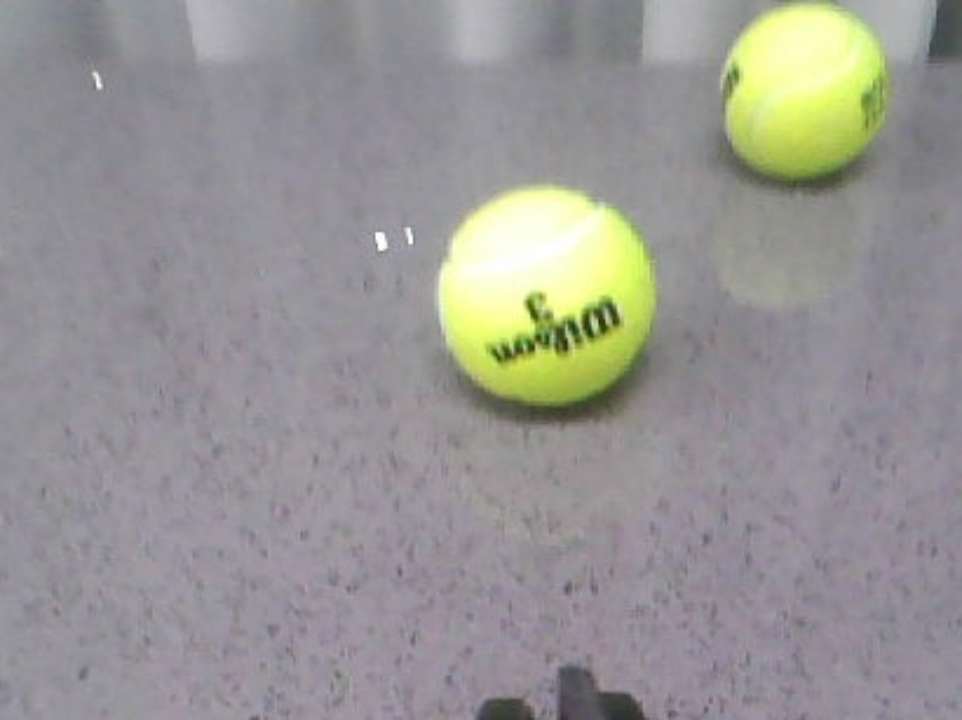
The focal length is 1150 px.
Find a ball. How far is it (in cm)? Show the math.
Position in the image: (545, 275)
Edge pixels: (437, 295), (655, 295)
Size in the image = 655 - 437 = 218 px
Physical size ~ 6.7 cm
Distance = focal length * physical size / size in the image = 1150 * 6.7 / 218 = 35.3 cm
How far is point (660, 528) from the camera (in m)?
0.34
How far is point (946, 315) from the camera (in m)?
0.41
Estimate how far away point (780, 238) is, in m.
0.45
